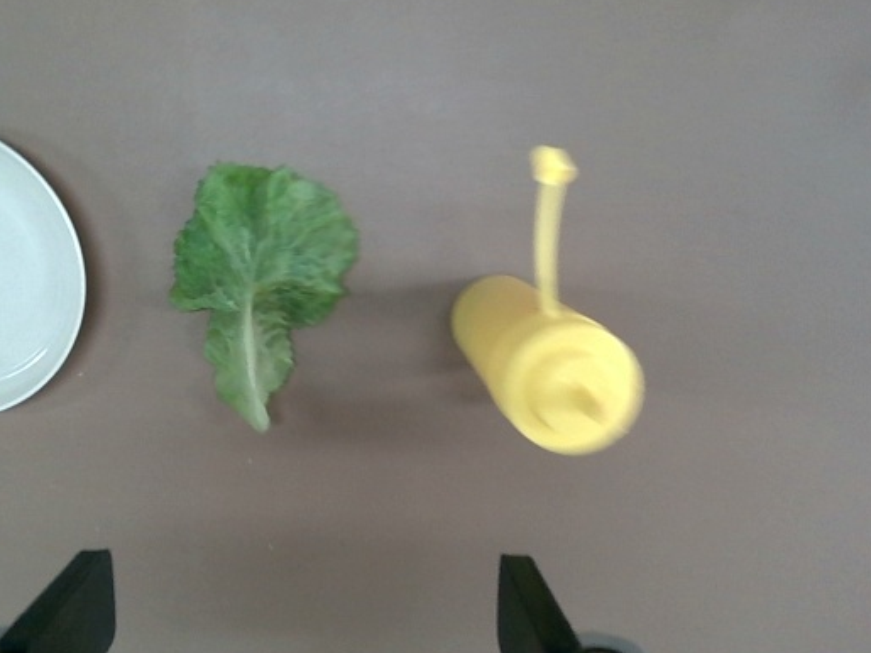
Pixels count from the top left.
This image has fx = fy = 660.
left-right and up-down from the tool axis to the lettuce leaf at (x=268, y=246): 1.8 inches left; 3.3 inches up.
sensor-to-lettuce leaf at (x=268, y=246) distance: 17.0 inches.
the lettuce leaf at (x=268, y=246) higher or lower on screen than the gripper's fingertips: Higher.
